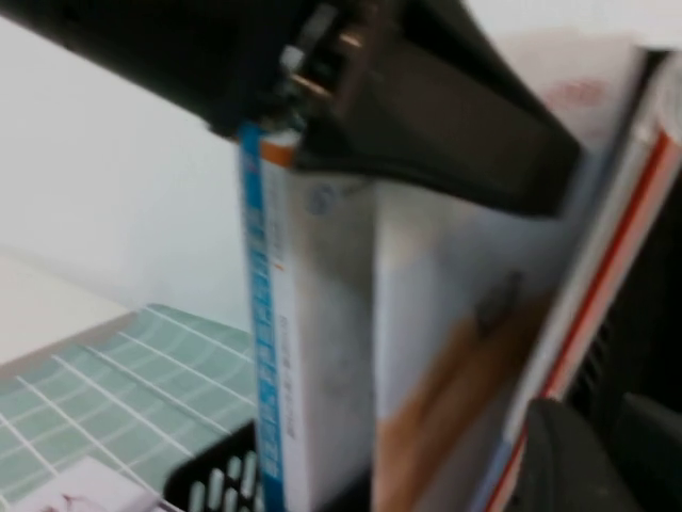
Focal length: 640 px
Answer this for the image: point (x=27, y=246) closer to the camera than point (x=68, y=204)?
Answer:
no
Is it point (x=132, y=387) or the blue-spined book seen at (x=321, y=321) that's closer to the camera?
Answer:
blue-spined book seen at (x=321, y=321)
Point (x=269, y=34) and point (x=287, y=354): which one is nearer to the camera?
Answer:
point (x=269, y=34)
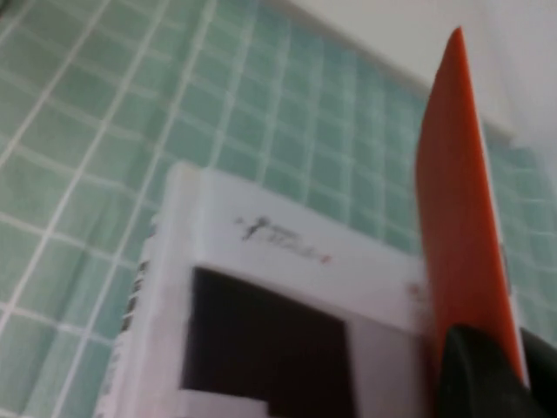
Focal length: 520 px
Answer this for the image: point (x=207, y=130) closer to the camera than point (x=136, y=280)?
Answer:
no
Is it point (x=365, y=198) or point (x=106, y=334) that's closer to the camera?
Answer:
point (x=106, y=334)
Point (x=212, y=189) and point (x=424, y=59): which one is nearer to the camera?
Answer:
point (x=212, y=189)
